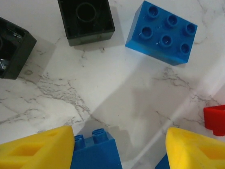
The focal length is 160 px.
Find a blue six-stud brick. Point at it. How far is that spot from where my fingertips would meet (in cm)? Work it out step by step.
Where the fingertips would meet: pixel (119, 134), depth: about 9.5 cm
Blue six-stud brick: pixel (161, 32), depth: about 11.7 cm
Forward = object depth - fingertip depth = 11.7 - 9.5 = 2.2 cm
Right of the fingertips: about 3.1 cm
Down from the fingertips: about -6.8 cm
Distance = sqrt(forward^2 + right^2 + down^2) = sqrt(2.2^2 + 3.1^2 + (-6.8)^2) = 7.8 cm
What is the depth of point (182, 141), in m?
0.073
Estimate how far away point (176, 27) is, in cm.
11.9
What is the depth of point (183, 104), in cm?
14.2
